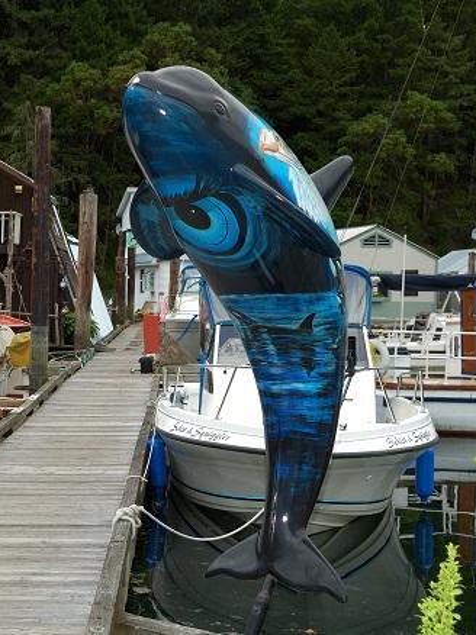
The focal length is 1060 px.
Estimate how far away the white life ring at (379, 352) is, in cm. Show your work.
Edges: (378, 339), (382, 369)
True size ≈ 38.5 cm
Size in the image = √((382 - 378)² + (369 - 339)²) = 30 px
Depth = focal length · true size / size in the image = 1060 · 38.5 / 30 = 1360.3 cm
